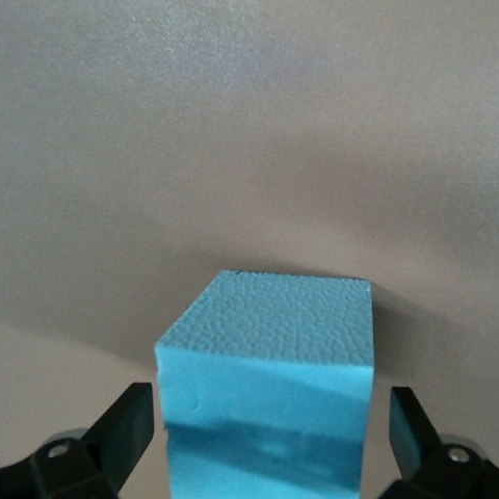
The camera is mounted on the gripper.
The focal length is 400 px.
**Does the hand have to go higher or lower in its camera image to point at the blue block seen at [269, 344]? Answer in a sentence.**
In the camera picture, the jaws need to travel toward the blue block seen at [269, 344] by going up.

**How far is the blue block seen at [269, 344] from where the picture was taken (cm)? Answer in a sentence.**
From the viewpoint of this photo, the blue block seen at [269, 344] is 11.3 cm away.

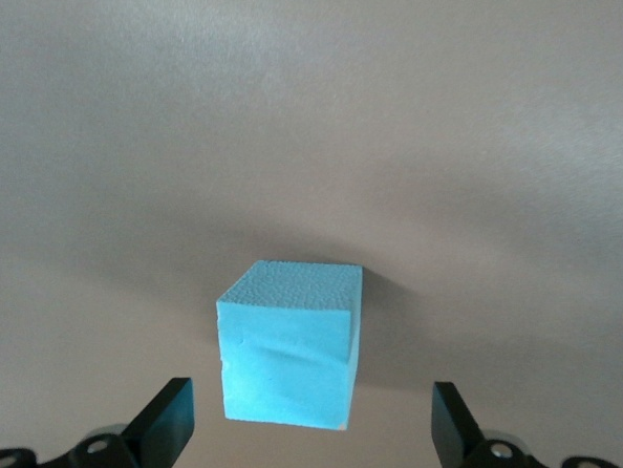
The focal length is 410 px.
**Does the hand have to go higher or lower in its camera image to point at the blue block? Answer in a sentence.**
In the camera picture, the jaws need to travel toward the blue block by going up.

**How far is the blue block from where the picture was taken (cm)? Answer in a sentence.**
From the viewpoint of this photo, the blue block is 17.5 cm away.

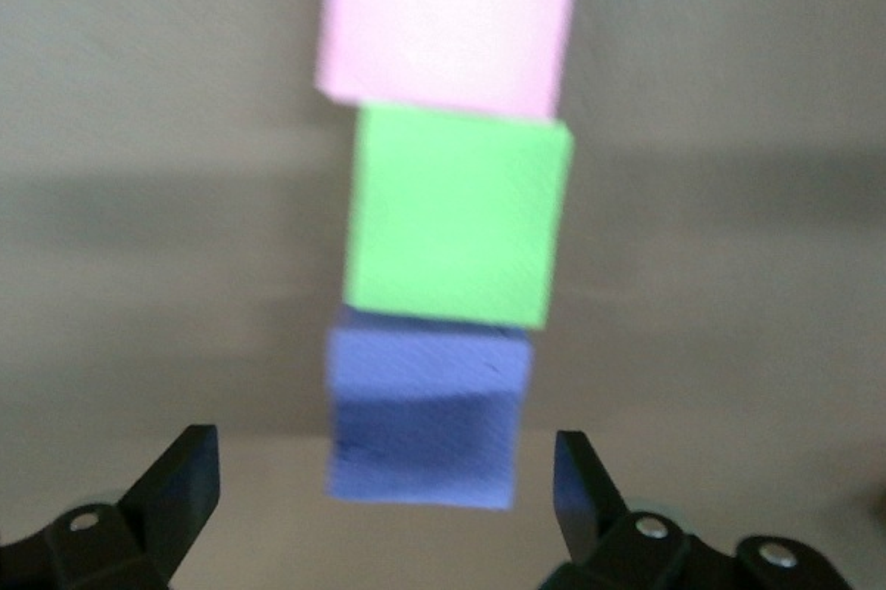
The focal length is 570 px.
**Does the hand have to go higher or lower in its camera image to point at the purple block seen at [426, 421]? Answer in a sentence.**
In the camera picture, the jaws need to travel toward the purple block seen at [426, 421] by going up.

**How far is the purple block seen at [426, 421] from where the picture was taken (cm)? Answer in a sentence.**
From the viewpoint of this photo, the purple block seen at [426, 421] is 16.5 cm away.

